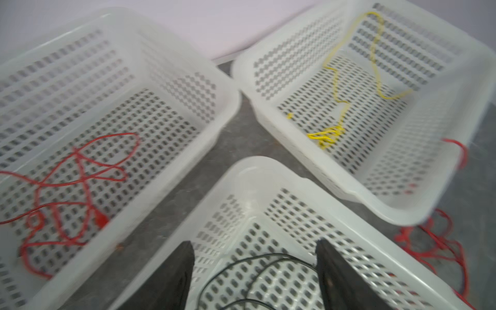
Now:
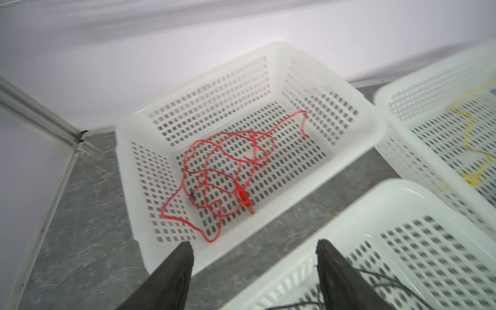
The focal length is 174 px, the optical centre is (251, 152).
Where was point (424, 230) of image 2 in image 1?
[286, 202]
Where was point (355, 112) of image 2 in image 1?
[213, 86]
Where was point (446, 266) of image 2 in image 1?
[311, 229]
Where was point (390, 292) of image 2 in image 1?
[279, 267]
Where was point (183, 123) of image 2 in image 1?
out of view
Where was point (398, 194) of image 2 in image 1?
[252, 174]
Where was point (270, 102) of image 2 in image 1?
[139, 90]
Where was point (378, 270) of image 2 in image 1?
[268, 250]
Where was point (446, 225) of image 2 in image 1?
[297, 194]
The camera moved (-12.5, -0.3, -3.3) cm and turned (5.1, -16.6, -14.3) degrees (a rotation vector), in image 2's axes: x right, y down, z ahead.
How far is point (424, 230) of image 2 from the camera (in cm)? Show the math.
Same point in image 1: (286, 202)
Lens distortion: small
With the camera's turn undone = (286, 202) rotated by (-5.1, 16.6, 14.3) degrees = (327, 240)
Shift in x = 327 - 424 = -97 px
Pixels from centre = 327 - 251 = 76 px
Depth = (focal length × move right - pixels from centre × move ahead) / shift = (174 × (-12.5) - 76 × (-3.3)) / (-97) = (-2175 - (-250.8)) / (-97) = -1924.2 / (-97) = 19.8 cm
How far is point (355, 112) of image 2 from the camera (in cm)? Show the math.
Same point in image 1: (213, 86)
Lens distortion: small
With the camera's turn undone = (213, 86) rotated by (-5.1, 16.6, 14.3) degrees = (279, 103)
Shift in x = 279 - 355 = -76 px
Pixels from centre = 279 - 251 = 28 px
Depth = (focal length × move right - pixels from centre × move ahead) / shift = (174 × (-12.5) - 28 × (-3.3)) / (-76) = (-2175 - (-92.4)) / (-76) = -2082.6 / (-76) = 27.4 cm
